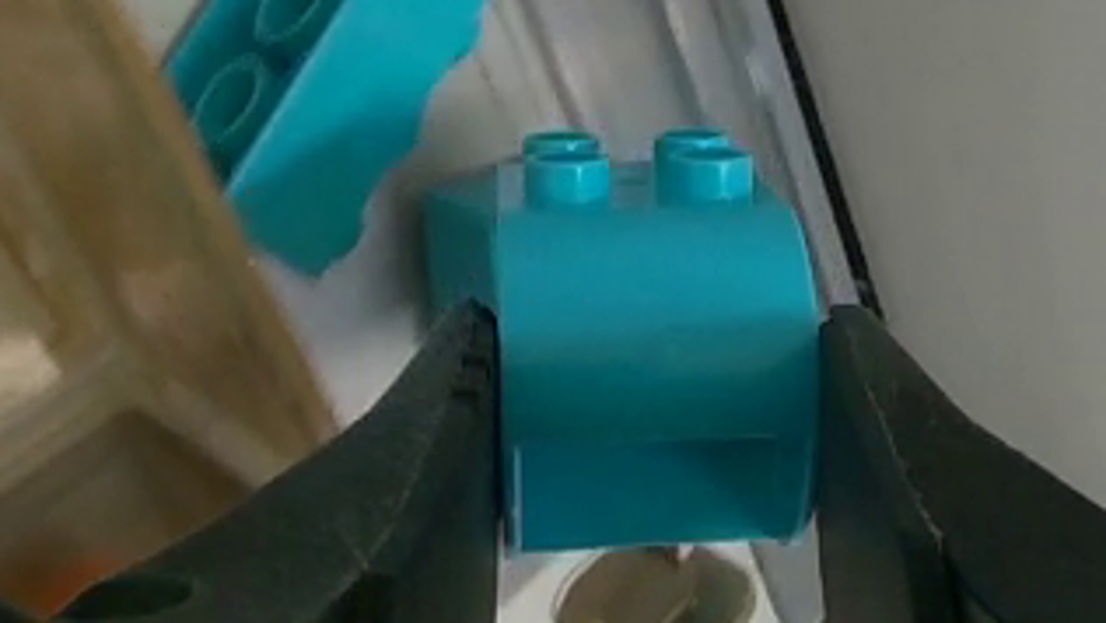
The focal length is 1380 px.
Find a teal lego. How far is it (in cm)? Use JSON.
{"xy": [652, 302], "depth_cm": 13.3}
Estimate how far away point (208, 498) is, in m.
0.200
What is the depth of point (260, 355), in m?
0.146
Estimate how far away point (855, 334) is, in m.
0.131
